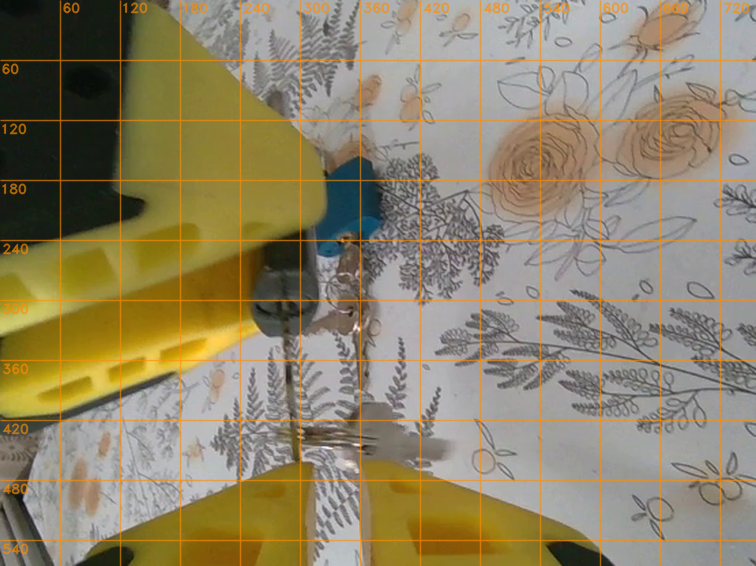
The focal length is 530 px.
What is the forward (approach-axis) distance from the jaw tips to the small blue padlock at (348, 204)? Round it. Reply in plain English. Roughly 6 in ahead of the tips.
